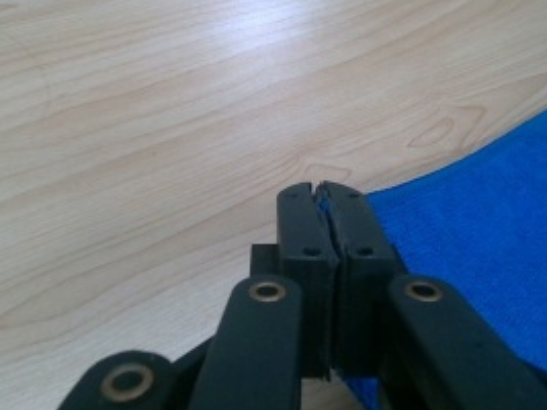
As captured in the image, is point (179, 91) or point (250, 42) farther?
point (250, 42)

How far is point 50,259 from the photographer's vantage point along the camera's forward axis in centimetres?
16.5

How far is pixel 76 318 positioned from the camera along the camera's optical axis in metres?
0.156

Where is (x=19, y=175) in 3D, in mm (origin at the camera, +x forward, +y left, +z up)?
(181, 104, 12)

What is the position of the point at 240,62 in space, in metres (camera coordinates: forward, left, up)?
(0.237, 0.018, 0.076)

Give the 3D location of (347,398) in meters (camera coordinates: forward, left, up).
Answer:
(0.155, -0.025, -0.067)

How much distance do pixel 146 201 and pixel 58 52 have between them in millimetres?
100

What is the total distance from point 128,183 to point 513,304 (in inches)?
6.61

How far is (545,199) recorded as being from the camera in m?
0.217

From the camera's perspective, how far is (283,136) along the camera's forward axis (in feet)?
0.704

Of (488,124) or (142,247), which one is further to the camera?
(488,124)

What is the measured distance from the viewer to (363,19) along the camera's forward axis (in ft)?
0.903

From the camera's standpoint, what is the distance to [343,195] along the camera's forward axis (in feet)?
0.389

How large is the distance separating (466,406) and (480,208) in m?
0.176

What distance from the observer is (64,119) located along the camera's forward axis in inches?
7.83

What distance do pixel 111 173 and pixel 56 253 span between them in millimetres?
40

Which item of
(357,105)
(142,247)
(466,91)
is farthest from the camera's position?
(466,91)

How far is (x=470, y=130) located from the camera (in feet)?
0.780

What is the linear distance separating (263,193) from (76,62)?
0.117 m

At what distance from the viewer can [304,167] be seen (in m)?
0.207

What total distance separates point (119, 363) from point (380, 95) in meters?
0.212

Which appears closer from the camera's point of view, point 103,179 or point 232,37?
point 103,179

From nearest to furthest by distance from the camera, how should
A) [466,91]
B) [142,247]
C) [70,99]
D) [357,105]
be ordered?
[142,247] < [70,99] < [357,105] < [466,91]
